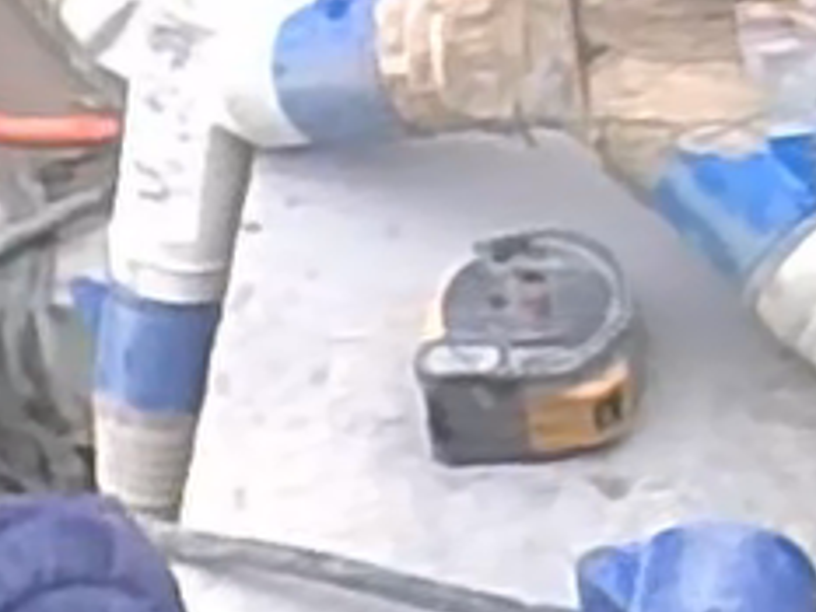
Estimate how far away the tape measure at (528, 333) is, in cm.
74.7
